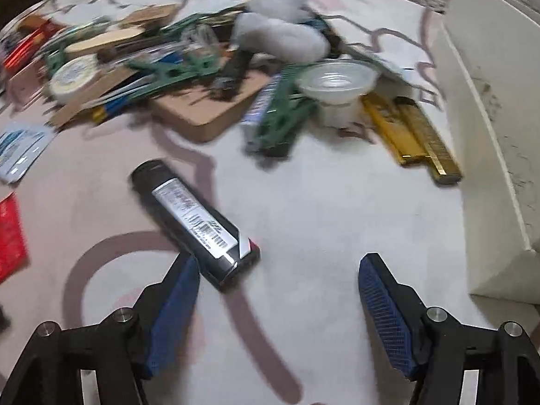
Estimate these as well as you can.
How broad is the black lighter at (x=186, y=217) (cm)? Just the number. 2.4
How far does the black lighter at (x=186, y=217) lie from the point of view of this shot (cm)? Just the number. 12.7
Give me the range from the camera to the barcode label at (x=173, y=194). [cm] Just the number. 13.5
